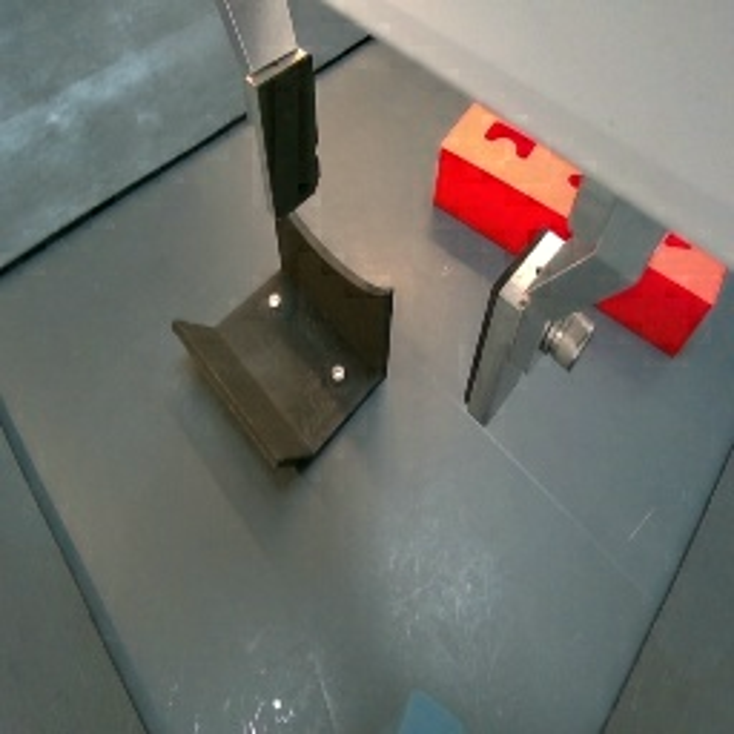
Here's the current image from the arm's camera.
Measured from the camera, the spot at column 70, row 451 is 32.0 cm away.
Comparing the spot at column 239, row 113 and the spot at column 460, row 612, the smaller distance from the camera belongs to the spot at column 460, row 612.
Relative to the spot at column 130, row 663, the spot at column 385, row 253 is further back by 14.4 cm.
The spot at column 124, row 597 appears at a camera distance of 27.8 cm.
